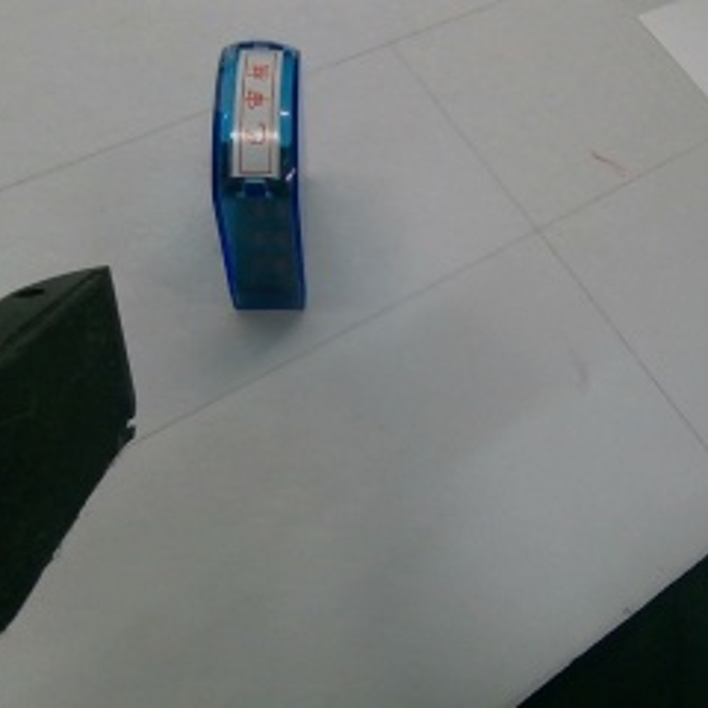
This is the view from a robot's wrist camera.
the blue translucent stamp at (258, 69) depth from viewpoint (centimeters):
15
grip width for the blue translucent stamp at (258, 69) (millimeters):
19
